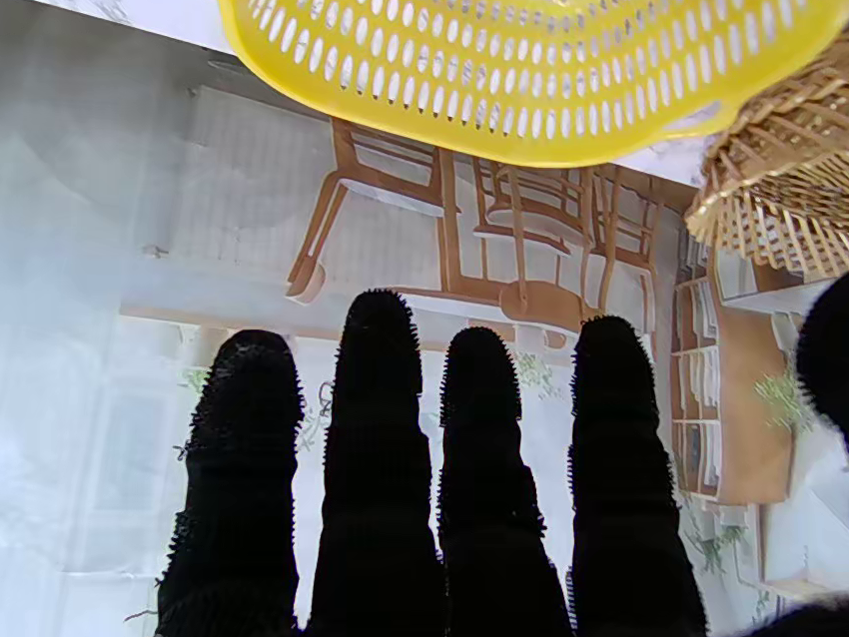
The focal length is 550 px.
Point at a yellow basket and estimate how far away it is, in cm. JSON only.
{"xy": [606, 57], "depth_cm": 23.2}
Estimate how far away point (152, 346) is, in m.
0.487
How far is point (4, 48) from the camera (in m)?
0.475
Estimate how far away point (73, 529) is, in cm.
43.5
